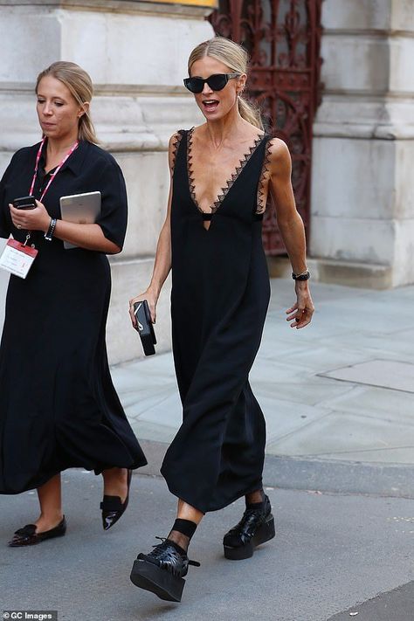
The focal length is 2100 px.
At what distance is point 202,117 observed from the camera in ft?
47.1

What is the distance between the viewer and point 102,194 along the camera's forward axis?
805 centimetres

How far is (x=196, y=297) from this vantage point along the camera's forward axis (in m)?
7.61

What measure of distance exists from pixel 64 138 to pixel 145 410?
3589 millimetres

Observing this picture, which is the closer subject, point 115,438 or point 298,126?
point 115,438

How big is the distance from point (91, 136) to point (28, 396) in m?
1.05

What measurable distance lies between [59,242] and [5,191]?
0.32 metres

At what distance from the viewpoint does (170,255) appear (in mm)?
7824

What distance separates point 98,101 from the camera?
1303 centimetres

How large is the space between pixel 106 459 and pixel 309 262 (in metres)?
10.7

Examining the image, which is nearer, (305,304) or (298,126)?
(305,304)

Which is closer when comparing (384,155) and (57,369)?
(57,369)

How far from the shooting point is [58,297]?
26.2 feet

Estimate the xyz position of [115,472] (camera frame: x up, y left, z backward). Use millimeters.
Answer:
(-650, 367, -8450)

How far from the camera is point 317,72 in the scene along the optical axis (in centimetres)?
1876

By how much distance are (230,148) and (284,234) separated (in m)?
0.44

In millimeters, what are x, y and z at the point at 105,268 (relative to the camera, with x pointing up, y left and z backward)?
(165, 401, -8272)

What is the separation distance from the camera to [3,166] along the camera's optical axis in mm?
12493

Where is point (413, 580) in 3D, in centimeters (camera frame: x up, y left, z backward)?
(-98, -75, -764)

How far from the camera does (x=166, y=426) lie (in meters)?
11.0

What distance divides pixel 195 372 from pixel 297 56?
1124 centimetres
